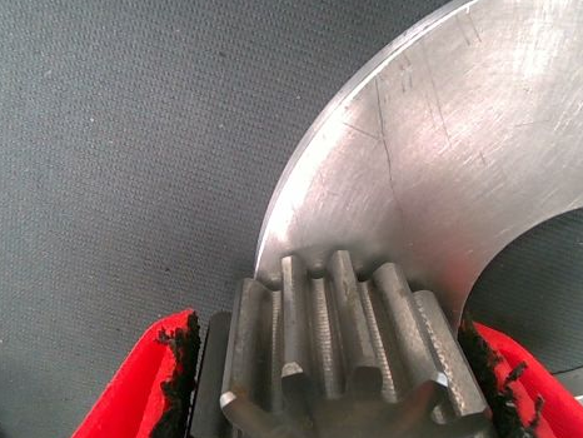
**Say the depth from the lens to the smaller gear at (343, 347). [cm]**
7.2 cm

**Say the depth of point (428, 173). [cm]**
8.6 cm

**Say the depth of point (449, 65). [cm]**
7.9 cm

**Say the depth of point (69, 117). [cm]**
8.7 cm

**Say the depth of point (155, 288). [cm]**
10.5 cm

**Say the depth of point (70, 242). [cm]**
9.8 cm

